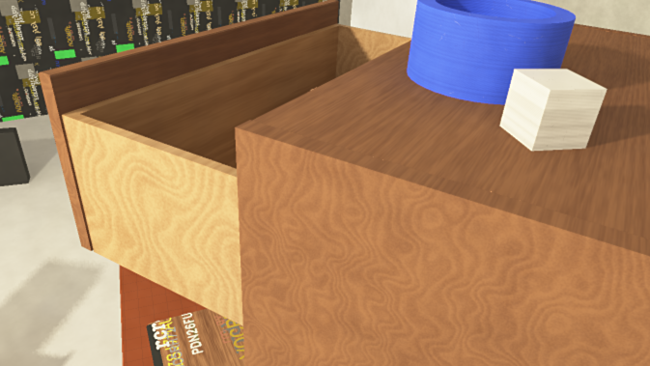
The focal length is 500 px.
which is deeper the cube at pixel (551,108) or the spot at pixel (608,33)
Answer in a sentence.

The spot at pixel (608,33) is further.

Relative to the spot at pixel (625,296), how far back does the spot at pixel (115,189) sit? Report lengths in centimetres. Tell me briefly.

by 17.7 cm

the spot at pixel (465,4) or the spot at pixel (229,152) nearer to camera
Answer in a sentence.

The spot at pixel (465,4) is closer.

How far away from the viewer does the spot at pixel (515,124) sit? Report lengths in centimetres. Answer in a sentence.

The camera is 25.8 cm from the spot at pixel (515,124).

